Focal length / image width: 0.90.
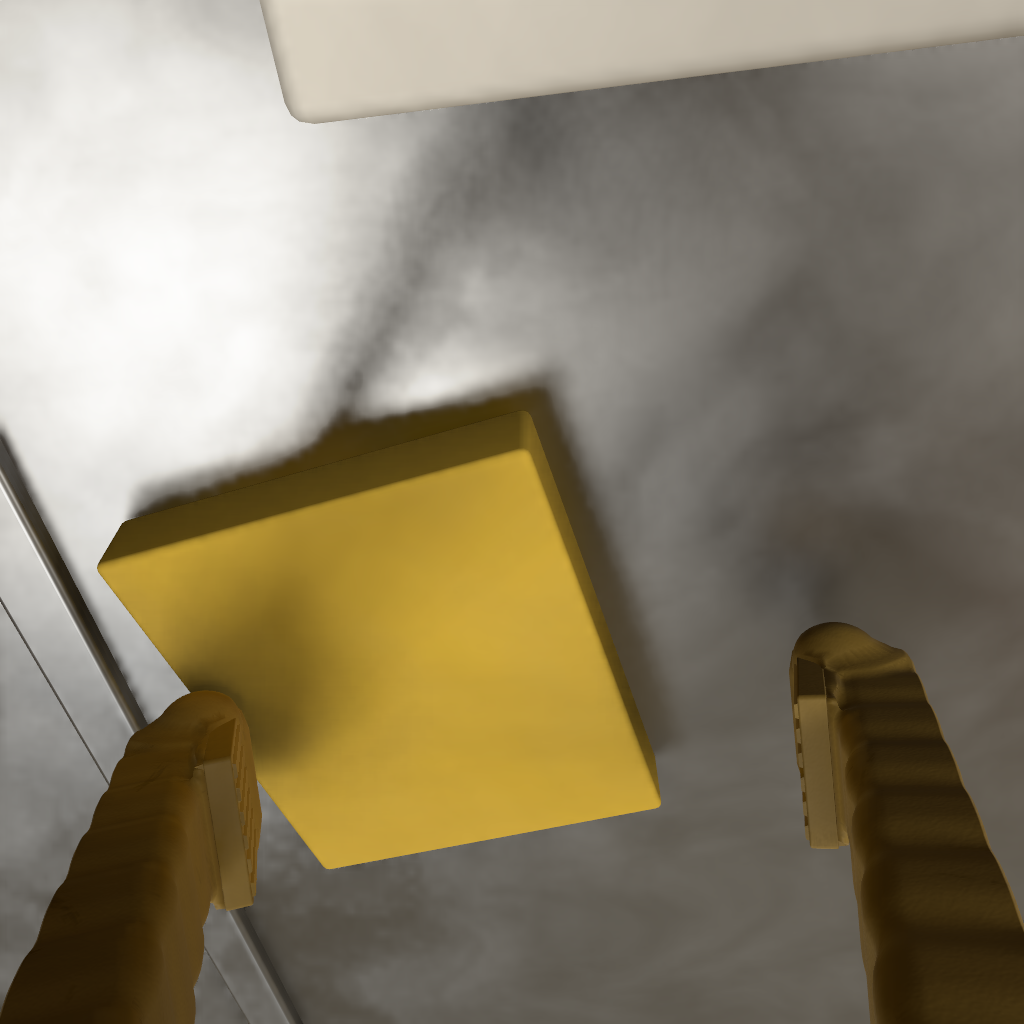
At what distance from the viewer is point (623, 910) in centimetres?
30.9

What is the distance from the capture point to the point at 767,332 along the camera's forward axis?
7.32 inches

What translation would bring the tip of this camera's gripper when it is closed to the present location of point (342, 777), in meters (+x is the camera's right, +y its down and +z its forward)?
(-0.047, 0.014, 0.016)

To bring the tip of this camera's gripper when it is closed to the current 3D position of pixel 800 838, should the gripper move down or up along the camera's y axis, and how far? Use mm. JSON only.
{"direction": "down", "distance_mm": 45}

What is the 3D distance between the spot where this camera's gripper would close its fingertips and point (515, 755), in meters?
0.012

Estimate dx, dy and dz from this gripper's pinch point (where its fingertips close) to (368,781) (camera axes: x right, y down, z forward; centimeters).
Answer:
(-4.0, 1.6, 1.6)

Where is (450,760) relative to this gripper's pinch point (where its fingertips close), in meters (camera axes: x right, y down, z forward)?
(-0.018, 0.009, 0.011)

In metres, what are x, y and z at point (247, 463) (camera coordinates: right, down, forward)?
(-0.059, -0.011, 0.206)

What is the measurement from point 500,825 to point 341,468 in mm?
114

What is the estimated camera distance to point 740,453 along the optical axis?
20.3cm

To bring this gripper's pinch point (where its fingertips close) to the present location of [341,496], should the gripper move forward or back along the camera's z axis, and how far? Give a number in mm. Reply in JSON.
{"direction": "back", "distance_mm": 36}

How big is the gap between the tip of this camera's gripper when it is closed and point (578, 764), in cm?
2.1

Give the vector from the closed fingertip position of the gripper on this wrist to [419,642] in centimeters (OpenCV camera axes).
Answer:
(-2.4, -2.5, -1.4)

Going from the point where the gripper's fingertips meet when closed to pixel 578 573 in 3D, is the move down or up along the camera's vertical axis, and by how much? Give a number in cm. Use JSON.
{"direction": "up", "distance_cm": 4.2}

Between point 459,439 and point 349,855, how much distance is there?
0.449 feet

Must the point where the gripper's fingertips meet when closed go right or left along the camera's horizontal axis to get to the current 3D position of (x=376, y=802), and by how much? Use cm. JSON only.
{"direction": "left", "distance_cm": 3.9}

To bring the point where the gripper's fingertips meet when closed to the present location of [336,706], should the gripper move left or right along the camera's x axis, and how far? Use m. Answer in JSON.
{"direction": "left", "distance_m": 0.045}

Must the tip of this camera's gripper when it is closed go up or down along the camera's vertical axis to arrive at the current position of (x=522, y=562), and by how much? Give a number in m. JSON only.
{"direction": "up", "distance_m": 0.044}

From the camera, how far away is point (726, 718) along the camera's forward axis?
0.831 ft

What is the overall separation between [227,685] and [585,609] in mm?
89
